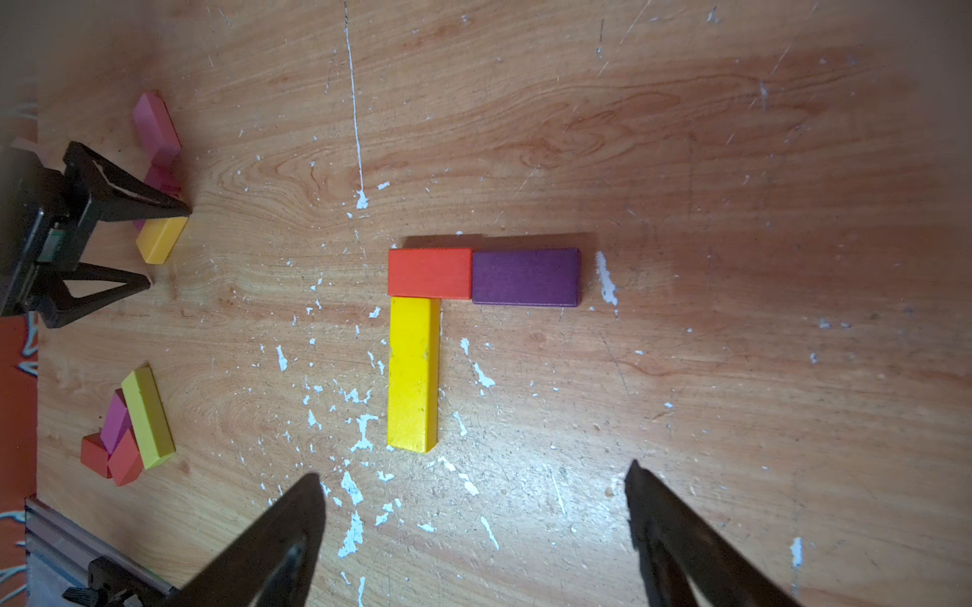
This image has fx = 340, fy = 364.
Given a 20 millimetres finger opening, is the yellow block at pixel [413, 363] too wide? Yes or no? yes
where is the red block at pixel [427, 272] relative to the purple block at pixel [514, 276] in camera left/right, up/down, forward/back terms? (in millimetres) left: 52 millimetres, then up: 4 millimetres, then forward: 22 millimetres
Measured from the camera's view, what's the offset of the purple block at pixel [514, 276] from the yellow block at pixel [413, 363] in left/right, up/down and forward/back? (in millimetres) right: 61 millimetres, then up: 49 millimetres, then back: 26 millimetres
